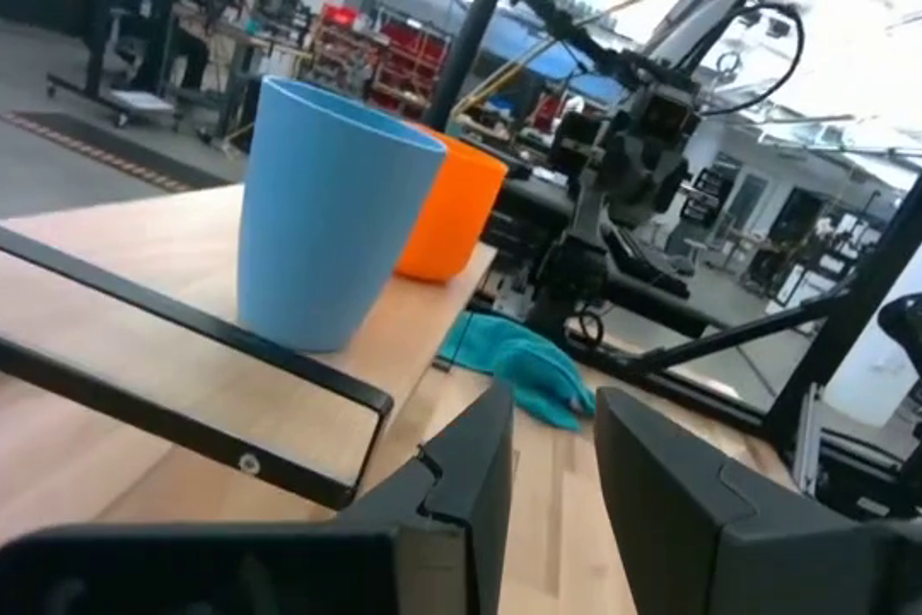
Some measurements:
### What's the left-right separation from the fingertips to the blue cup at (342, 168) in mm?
Left: 71 mm

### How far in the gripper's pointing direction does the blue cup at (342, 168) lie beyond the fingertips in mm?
115 mm

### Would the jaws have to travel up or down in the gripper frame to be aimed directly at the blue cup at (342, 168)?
Up

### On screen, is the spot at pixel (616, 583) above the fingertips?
No

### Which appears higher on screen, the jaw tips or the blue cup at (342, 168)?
The blue cup at (342, 168)

